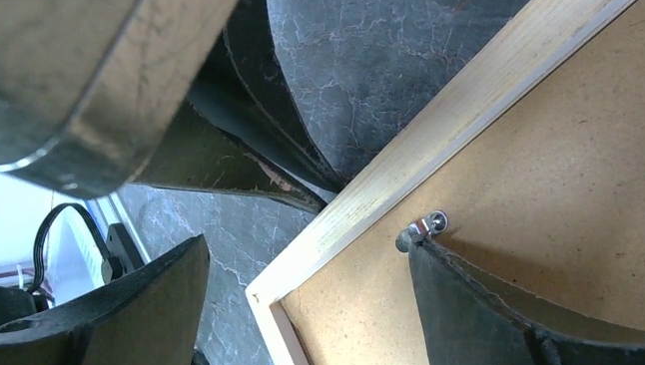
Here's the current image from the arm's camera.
Note to self: check how much farther the spot at pixel (428, 51) is from the camera than the spot at pixel (599, 327).
(A) 18.1 centimetres
(B) 8.8 centimetres

(B) 8.8 centimetres

The spot at pixel (108, 179) or the spot at pixel (571, 27): which one is nearer the camera?
(A) the spot at pixel (571, 27)
(B) the spot at pixel (108, 179)

(B) the spot at pixel (108, 179)

Identify the one closer to the camera: the spot at pixel (429, 217) or the spot at pixel (134, 93).
(A) the spot at pixel (134, 93)
(B) the spot at pixel (429, 217)

(A) the spot at pixel (134, 93)

